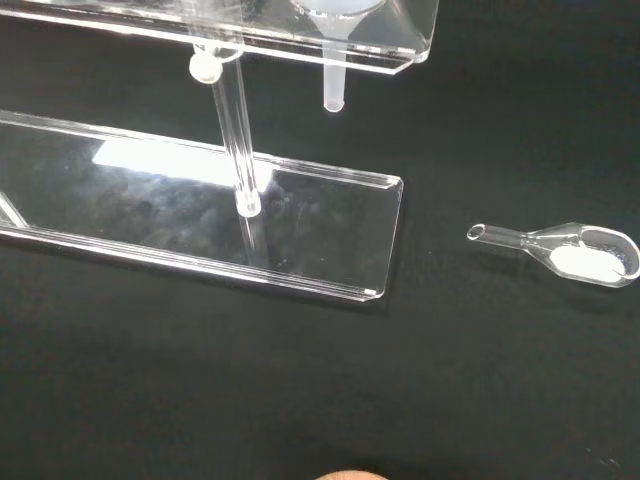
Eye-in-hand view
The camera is 34.2 cm above the table.
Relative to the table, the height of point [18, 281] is 0.0 cm.
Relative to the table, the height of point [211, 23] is 18.0 cm.
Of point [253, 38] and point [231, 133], point [253, 38] is higher.
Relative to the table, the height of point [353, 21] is 18.2 cm.
